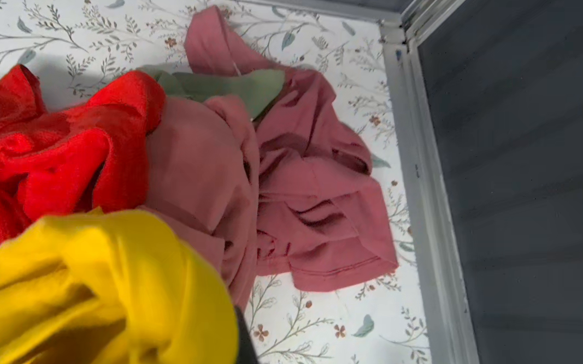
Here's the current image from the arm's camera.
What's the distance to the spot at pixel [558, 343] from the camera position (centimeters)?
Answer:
43.6 cm
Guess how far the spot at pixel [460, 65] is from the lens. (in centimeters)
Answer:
55.3 cm
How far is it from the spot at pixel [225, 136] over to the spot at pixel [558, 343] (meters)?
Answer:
0.368 m
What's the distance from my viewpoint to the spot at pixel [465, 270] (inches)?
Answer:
21.3 in
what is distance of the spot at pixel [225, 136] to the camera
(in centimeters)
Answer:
30.9 cm
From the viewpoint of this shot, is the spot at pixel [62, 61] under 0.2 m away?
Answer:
no
